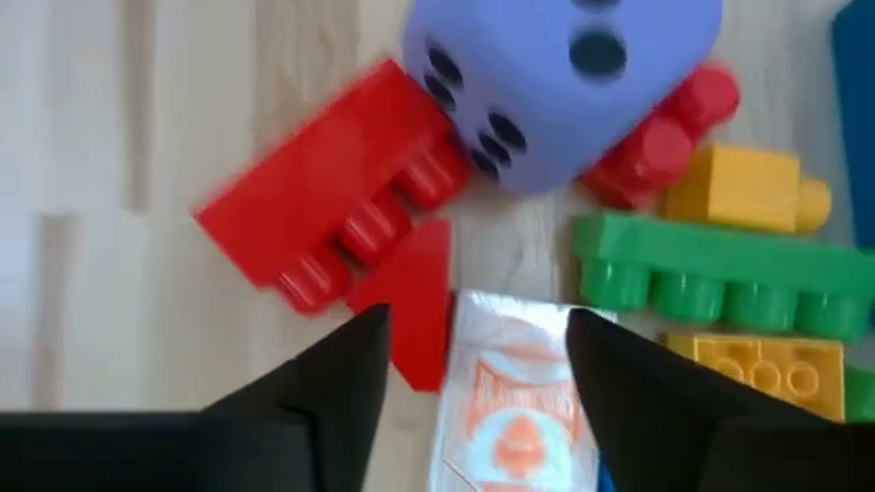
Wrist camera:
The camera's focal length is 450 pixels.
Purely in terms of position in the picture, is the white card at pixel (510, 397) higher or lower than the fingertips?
Lower.
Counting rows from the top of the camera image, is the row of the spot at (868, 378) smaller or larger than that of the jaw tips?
Larger.
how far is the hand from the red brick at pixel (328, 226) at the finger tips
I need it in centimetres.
7.9 cm.
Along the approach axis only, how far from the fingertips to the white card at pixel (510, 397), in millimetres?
48 mm.
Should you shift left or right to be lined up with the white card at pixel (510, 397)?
Right.
